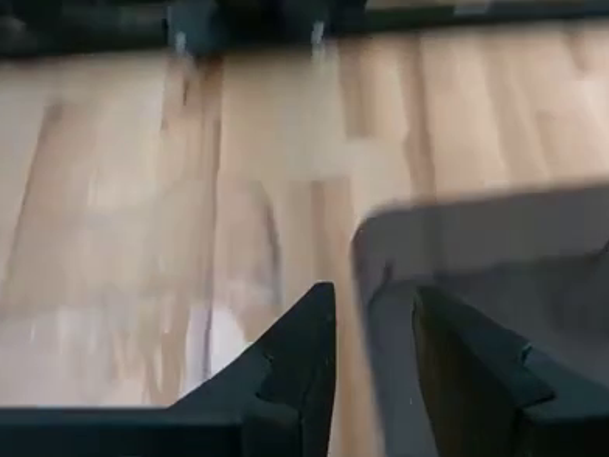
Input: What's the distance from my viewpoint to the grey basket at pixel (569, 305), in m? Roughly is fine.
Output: ~0.30 m
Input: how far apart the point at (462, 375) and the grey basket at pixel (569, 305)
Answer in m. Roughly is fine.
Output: ~0.26 m
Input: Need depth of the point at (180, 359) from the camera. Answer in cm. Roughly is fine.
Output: ~30 cm
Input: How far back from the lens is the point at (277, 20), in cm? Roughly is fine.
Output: ~40 cm
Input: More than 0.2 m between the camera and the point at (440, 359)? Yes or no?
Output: No
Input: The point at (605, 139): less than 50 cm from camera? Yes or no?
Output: Yes
